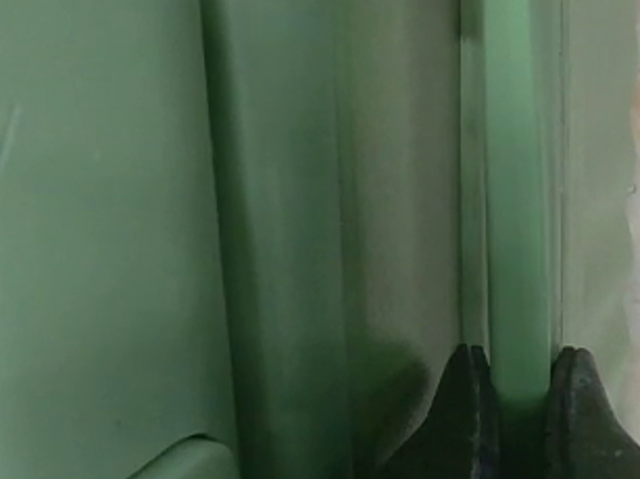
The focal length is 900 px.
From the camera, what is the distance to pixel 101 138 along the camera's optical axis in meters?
0.091

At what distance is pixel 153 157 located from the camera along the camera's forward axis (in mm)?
95

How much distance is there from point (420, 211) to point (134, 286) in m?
0.042

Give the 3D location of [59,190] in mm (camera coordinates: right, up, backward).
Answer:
(-23, 4, -90)

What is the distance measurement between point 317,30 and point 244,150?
1.6 cm

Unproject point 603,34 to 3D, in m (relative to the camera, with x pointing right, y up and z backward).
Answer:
(0.089, 0.066, -0.275)

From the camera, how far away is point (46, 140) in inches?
3.50

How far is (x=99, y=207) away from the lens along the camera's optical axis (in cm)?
9.2

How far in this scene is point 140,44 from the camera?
9.2cm

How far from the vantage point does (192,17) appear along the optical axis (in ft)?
0.319

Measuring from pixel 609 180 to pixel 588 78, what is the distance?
0.035 meters

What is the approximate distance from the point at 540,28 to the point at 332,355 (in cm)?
4.8

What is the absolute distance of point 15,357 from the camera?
90 millimetres

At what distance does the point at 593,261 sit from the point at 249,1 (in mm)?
222

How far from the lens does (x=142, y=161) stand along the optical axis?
0.094 meters

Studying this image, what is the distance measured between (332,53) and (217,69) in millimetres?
14

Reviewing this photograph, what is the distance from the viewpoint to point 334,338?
11.3cm

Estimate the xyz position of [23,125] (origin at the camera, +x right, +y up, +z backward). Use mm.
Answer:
(-25, 10, -88)
